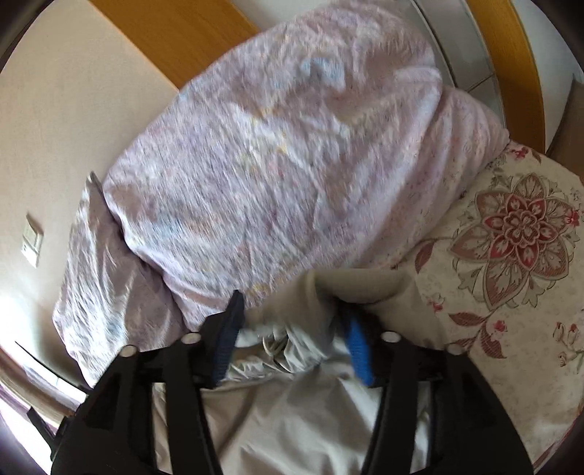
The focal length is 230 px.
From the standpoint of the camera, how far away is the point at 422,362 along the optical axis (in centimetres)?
6.2

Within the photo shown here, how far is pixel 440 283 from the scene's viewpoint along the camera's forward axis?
19.5cm

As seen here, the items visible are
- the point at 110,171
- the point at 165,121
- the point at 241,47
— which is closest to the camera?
the point at 241,47

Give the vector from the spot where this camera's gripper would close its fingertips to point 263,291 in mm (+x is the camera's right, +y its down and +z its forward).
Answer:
(-35, 29, 141)

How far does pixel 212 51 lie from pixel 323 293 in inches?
14.19

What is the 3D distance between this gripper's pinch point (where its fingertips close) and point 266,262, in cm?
13.2

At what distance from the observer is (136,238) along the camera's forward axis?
0.824 ft

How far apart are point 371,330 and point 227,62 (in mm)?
285

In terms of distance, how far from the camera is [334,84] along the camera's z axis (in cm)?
19.4

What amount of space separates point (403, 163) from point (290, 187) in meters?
0.121

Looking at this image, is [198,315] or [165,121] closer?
[165,121]

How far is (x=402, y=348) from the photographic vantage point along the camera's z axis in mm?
66

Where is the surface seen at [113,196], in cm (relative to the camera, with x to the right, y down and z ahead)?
(-26.3, -6.1, 25.3)

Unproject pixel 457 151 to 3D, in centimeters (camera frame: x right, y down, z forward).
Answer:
(19.8, -10.2, 19.8)

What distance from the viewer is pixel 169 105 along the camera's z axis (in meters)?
0.215

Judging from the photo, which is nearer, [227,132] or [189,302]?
[227,132]

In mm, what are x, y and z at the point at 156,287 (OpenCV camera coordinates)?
(-219, 80, 311)

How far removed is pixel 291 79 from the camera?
0.188 metres

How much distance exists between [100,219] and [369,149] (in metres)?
0.397

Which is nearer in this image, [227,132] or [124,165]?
[227,132]

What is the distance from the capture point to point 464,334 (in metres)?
0.149

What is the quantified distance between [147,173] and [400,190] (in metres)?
0.301

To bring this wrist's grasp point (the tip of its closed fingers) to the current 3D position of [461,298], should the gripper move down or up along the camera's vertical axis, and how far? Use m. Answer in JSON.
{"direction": "down", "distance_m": 0.024}

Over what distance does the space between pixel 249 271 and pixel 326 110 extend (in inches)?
7.76

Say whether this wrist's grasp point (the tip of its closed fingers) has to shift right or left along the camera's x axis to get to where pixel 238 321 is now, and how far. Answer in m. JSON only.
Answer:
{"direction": "left", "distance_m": 0.025}

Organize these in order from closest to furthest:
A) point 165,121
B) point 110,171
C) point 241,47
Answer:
point 241,47, point 165,121, point 110,171

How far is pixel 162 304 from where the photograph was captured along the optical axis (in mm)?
309
